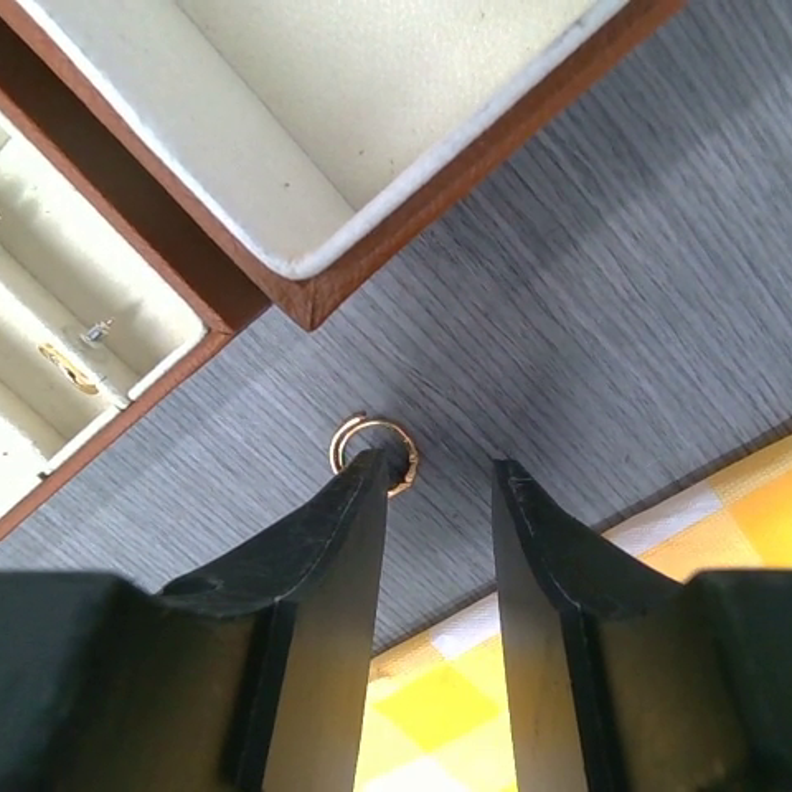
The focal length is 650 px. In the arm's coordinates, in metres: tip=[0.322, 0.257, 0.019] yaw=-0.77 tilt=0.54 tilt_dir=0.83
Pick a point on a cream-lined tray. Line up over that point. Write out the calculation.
Cream-lined tray: at (47, 325)
Where the gripper would land: (436, 466)
Offset right in the picture ≈ -0.072 m
Offset up in the picture ≈ 0.039 m
Picture right, in the arm's axes = (cos(yaw), sin(yaw)) = (cos(-0.77), sin(-0.77)) = (0.718, -0.696)
Picture up, in the arm's axes = (-sin(yaw), cos(yaw)) = (0.696, 0.718)
Move = offset right * picture right + offset up * picture up = -0.072 * (0.718, -0.696) + 0.039 * (0.696, 0.718) = (-0.025, 0.078) m
Goal = tip + move = (0.322, 0.257) + (-0.025, 0.078) = (0.297, 0.335) m
Length of the move = sqrt((-0.025)^2 + 0.078^2) = 0.082 m
Lined up before moving (within 0.02 m)? 0.082 >= 0.02, so no
